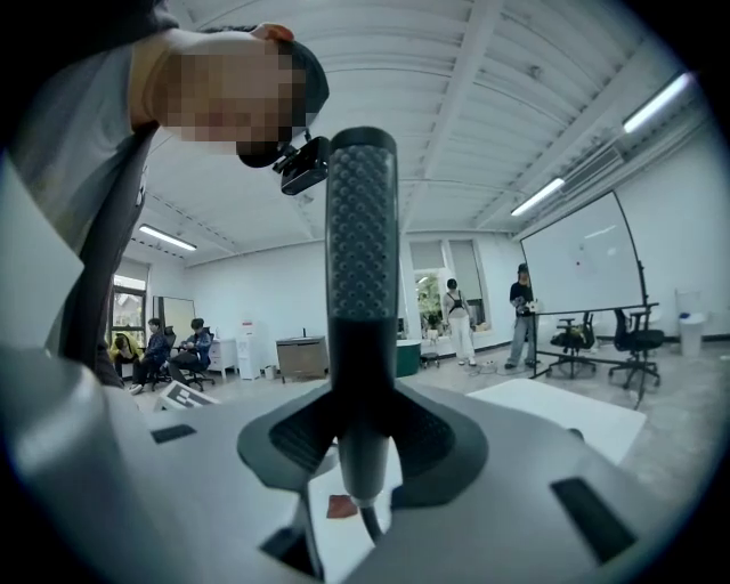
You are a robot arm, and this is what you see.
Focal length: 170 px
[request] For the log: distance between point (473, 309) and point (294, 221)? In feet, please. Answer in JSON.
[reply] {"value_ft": 13}
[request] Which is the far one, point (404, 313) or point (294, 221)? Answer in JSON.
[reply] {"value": "point (404, 313)"}
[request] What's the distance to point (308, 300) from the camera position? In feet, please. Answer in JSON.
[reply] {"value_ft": 11}
